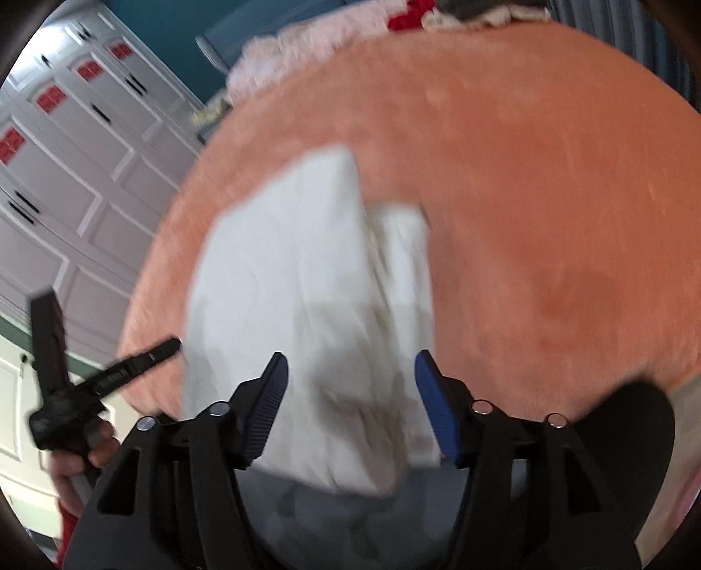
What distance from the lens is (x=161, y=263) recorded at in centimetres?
63.3

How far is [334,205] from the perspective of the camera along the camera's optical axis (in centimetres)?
20.5

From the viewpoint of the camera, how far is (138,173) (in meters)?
1.166

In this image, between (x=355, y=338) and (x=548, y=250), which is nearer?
(x=355, y=338)

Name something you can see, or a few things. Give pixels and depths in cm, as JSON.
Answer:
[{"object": "jacket", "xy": [298, 285], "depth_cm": 19.3}]

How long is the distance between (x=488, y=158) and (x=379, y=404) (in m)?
0.325

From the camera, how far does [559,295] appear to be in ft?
0.621

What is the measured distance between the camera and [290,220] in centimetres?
22.5

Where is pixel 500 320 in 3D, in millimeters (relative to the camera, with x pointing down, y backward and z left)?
(31, -213, -135)

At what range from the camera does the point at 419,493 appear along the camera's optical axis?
192 millimetres

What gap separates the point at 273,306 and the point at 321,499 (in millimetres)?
223

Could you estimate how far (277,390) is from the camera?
101 millimetres

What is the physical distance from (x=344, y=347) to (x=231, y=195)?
57.1 cm

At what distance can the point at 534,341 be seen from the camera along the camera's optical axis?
189 millimetres

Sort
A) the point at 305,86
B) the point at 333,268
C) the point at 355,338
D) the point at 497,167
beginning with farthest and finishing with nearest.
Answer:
the point at 305,86 → the point at 497,167 → the point at 333,268 → the point at 355,338

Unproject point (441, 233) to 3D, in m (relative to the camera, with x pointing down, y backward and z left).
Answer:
(-0.057, -0.282, -0.101)

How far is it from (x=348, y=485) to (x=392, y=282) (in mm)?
135

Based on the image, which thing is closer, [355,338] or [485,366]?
[355,338]
